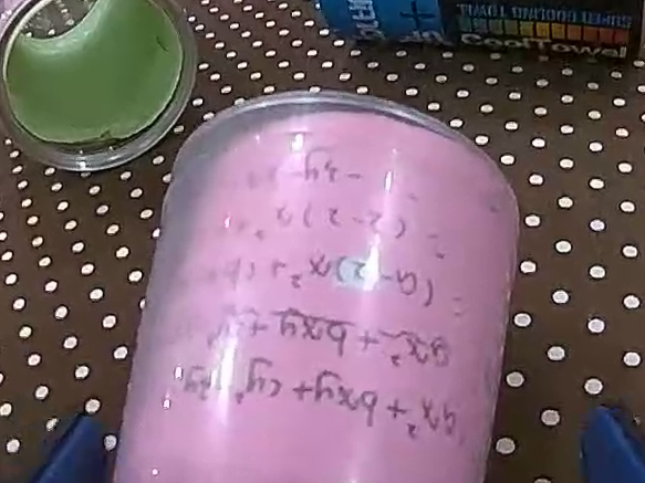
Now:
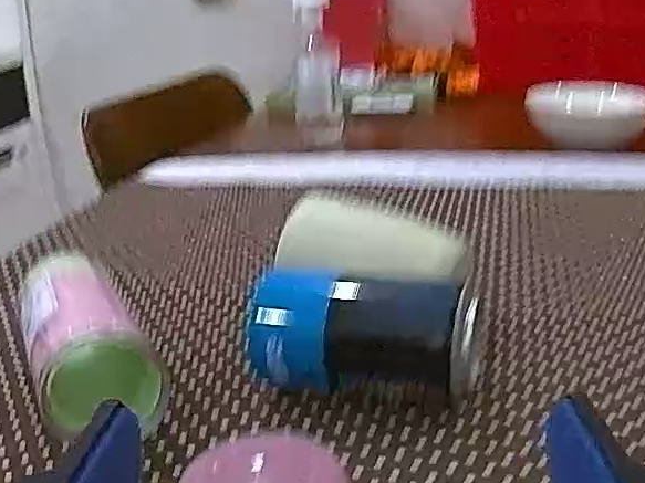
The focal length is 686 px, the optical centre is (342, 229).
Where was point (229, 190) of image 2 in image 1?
out of view
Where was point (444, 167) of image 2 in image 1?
out of view
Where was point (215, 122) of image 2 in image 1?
out of view
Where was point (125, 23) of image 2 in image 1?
out of view
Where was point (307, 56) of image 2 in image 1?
out of view
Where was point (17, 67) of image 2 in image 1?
out of view
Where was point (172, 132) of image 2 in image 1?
out of view
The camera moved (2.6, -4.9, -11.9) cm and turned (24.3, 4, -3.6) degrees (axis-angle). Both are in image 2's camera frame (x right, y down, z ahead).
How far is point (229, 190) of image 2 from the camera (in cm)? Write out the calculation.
Match in image 1: out of view, so can't triangulate
Estimated depth ≈ 74.5 cm
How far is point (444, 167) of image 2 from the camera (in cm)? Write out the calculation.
Match in image 1: out of view, so can't triangulate
Estimated depth ≈ 75.9 cm
